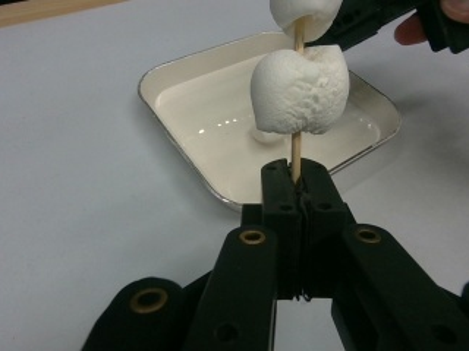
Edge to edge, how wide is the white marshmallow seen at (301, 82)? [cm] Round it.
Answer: I'd estimate 3 centimeters.
